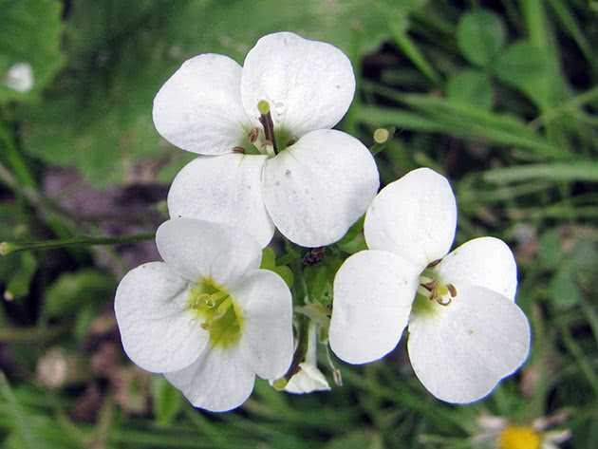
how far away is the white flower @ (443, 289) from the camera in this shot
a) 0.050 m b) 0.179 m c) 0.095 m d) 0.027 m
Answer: c) 0.095 m
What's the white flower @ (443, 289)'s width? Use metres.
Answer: 0.019 m
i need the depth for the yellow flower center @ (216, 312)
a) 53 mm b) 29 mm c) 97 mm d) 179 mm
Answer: c) 97 mm
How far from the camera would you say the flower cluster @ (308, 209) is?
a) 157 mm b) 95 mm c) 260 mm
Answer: b) 95 mm
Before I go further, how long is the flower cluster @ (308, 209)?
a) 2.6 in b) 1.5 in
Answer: b) 1.5 in
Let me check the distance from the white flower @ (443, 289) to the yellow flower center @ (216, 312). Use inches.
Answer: 0.8 in
